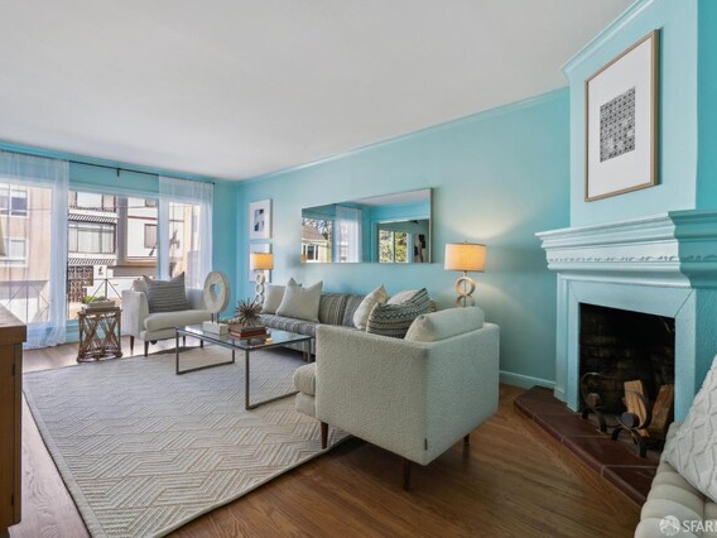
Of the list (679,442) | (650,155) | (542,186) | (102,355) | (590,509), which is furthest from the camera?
(102,355)

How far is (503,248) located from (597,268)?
3.70 ft

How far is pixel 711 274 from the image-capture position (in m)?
1.79

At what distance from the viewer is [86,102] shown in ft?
10.4

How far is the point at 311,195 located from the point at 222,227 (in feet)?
6.62

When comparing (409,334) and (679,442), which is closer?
(679,442)

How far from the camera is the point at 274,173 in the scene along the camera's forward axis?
18.9 ft

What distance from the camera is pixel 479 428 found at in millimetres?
2548

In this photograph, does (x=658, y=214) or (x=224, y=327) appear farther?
(x=224, y=327)

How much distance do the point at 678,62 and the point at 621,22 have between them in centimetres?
49

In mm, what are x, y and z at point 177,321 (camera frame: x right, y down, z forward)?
(-2095, 605, 4247)

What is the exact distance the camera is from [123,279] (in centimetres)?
585

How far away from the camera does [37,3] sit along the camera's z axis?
76.4 inches

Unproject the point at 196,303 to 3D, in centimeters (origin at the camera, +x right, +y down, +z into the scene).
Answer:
(-211, 45, 479)

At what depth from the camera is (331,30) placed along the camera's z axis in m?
2.27

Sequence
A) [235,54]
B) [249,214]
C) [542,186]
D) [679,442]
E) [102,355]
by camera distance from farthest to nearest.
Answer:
[249,214] → [102,355] → [542,186] → [235,54] → [679,442]

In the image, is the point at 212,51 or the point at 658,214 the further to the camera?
the point at 212,51

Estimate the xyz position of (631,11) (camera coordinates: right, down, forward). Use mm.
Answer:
(1502, -1416, 2152)

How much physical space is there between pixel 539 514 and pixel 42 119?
4980 mm

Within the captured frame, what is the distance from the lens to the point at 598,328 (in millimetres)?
2635

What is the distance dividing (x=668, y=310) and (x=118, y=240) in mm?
6658

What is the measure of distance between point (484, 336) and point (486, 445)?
700 mm

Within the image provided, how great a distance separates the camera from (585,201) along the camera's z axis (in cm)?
260
